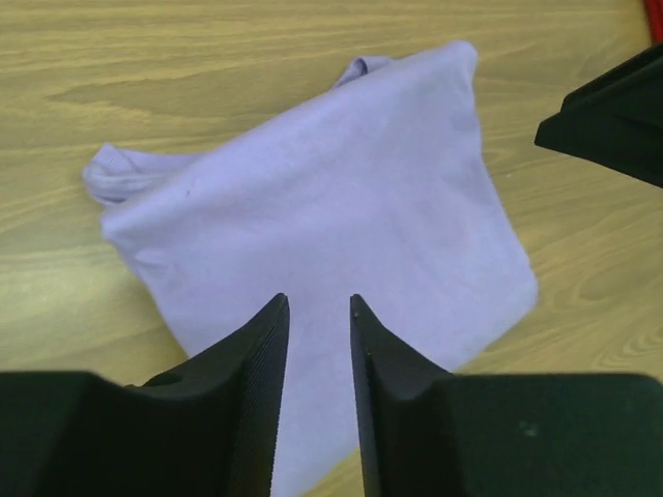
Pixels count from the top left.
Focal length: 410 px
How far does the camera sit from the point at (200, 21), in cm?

It's 25.8 cm away.

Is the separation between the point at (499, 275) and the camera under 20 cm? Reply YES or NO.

NO

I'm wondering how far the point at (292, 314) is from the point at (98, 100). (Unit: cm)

Looks like 17.0 cm.

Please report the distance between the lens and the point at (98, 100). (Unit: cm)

The depth is 23.5 cm.

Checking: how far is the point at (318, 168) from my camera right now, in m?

The depth is 0.249 m.

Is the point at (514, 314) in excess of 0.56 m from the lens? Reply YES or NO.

NO

